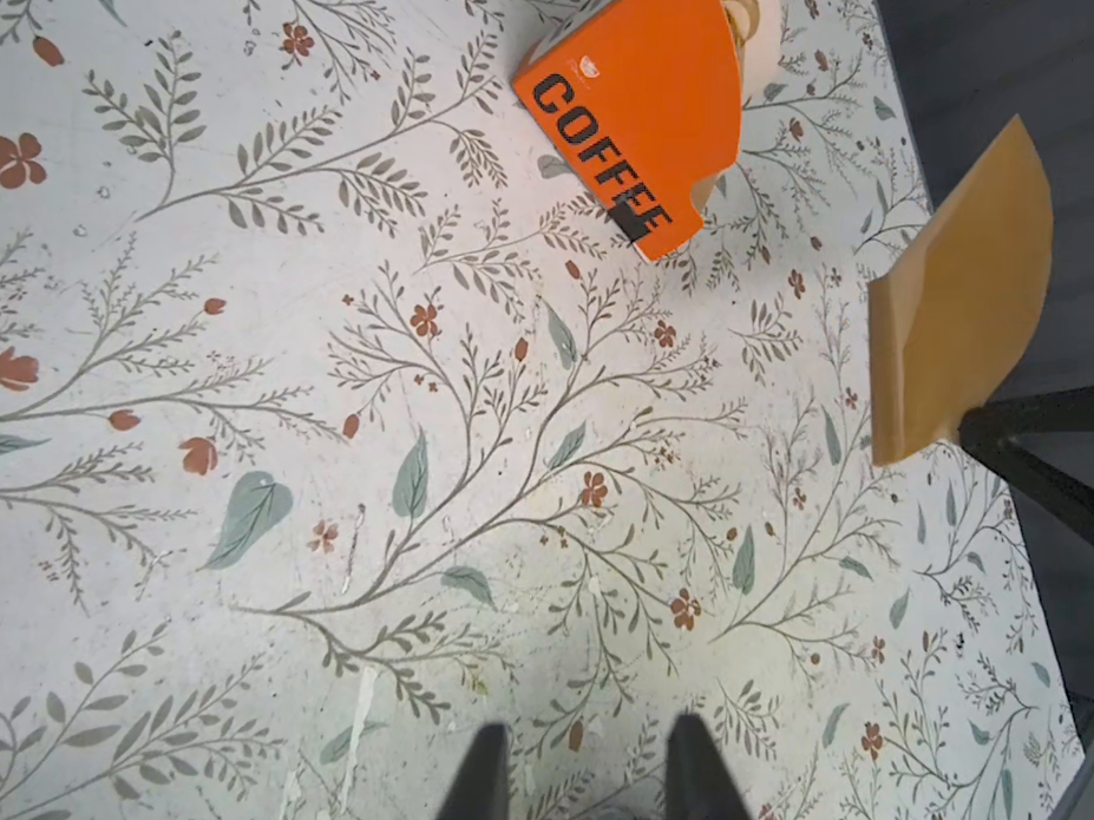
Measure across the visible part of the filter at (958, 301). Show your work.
Real size ~ 5.7 cm
Endpoints: (902, 256), (1022, 354)
Size in pixels = sqrt((1022 - 902)**2 + (354 - 256)**2) = 155 px
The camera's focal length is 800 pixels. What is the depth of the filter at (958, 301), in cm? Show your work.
Distance from the camera = focal length * real size / size in pixels = 800 * 5.7 / 155 = 29.4 cm
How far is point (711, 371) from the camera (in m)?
0.429
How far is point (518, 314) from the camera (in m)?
0.353
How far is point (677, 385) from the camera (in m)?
0.410
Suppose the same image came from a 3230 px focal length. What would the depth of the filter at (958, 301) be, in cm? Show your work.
Distance from the camera = focal length * real size / size in pixels = 3230 * 5.7 / 155 = 118.8 cm
